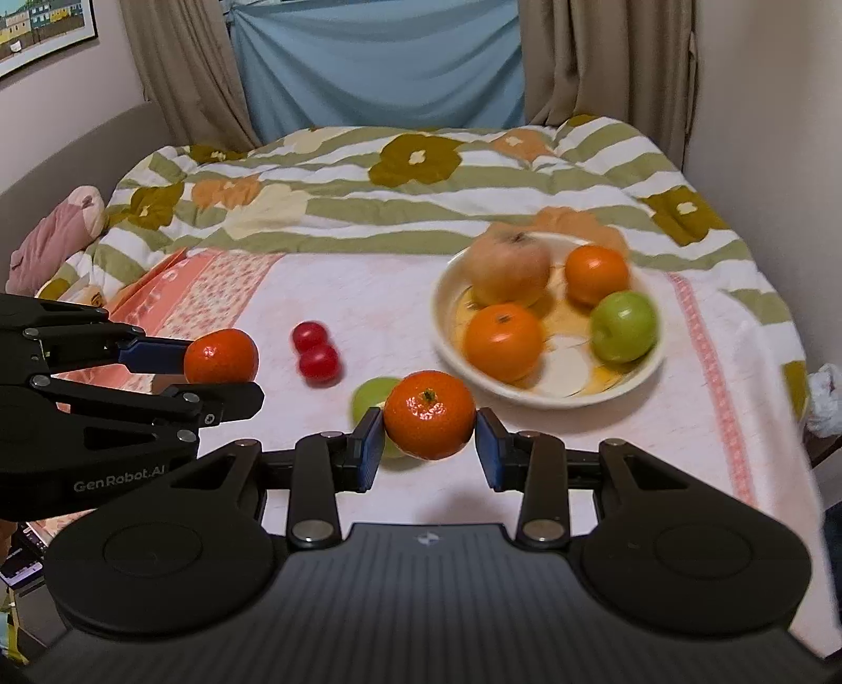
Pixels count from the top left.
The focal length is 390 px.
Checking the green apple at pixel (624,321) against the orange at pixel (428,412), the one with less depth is the orange.
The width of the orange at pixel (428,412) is 3 centimeters.
